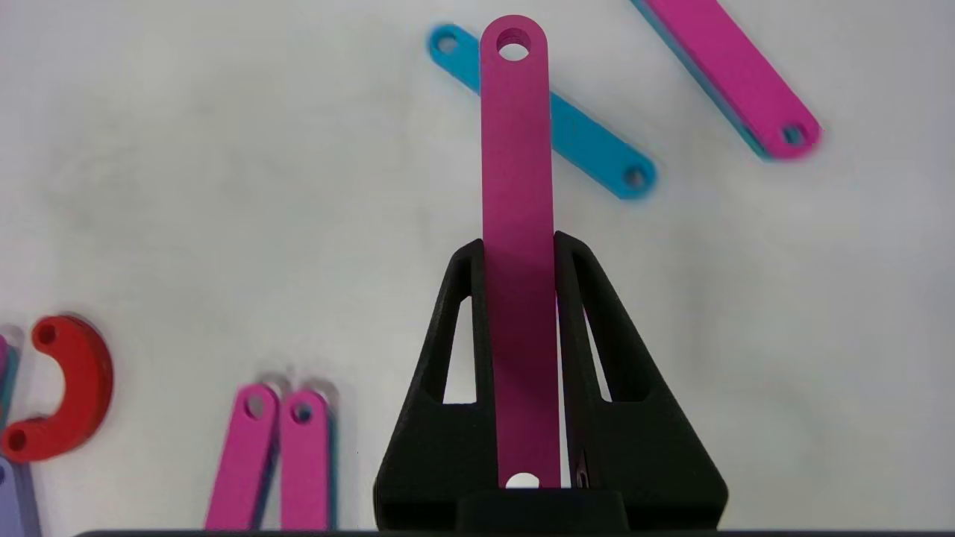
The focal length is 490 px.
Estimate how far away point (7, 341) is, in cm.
23.3
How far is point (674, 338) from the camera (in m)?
0.192
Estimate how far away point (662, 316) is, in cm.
19.3
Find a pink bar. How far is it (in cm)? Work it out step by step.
Location: (515, 84)
Opposite edges: (485, 253), (553, 251)
Size in the image = √((553 − 485)² + (253 − 251)²) = 68 px
Real size ≈ 1.7 cm
Depth = focal length × real size / size in the image = 490 × 1.7 / 68 = 12.2 cm
